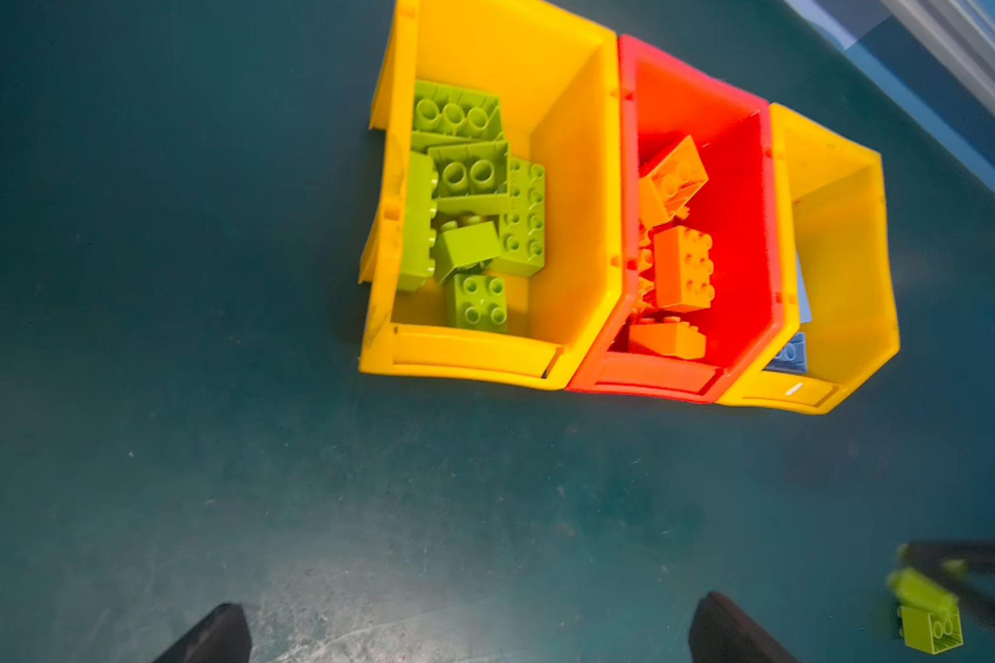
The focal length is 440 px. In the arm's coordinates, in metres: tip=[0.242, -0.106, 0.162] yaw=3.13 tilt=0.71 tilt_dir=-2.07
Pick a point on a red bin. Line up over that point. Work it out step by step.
Red bin: pixel (733, 210)
Going straight down, the gripper lands at: (354, 502)
Offset right in the image ≈ 0.225 m
Offset up in the image ≈ 0.165 m
Image right, in the arm's axes = (cos(yaw), sin(yaw)) = (cos(3.13), sin(3.13)) = (-1.000, 0.012)
Image up, in the arm's axes = (-sin(yaw), cos(yaw)) = (-0.012, -1.000)
Move = offset right × image right + offset up × image up = 0.225 × (-1.000, 0.012) + 0.165 × (-0.012, -1.000) = (-0.227, -0.162) m
Target = tip + move = (0.242, -0.106) + (-0.227, -0.162) = (0.015, -0.268) m
Length of the move = √((-0.227)² + (-0.162)²) = 0.279 m
Lined up before moving (within 0.02 m)? 0.279 ≥ 0.02, so no
